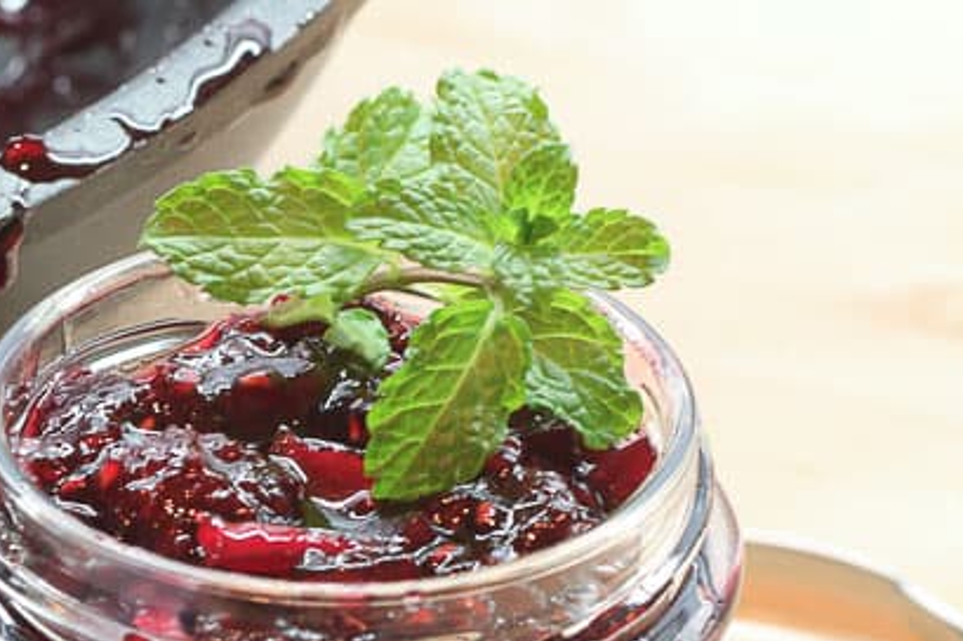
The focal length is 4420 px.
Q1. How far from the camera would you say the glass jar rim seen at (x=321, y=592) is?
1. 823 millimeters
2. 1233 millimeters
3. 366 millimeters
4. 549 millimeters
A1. 3

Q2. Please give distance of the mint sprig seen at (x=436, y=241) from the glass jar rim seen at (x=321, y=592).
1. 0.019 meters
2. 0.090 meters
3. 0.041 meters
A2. 3

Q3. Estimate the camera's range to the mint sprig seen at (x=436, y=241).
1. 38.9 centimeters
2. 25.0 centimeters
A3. 1

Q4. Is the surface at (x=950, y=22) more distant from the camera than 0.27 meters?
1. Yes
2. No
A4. 1

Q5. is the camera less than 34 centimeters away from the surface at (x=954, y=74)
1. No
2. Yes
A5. 1

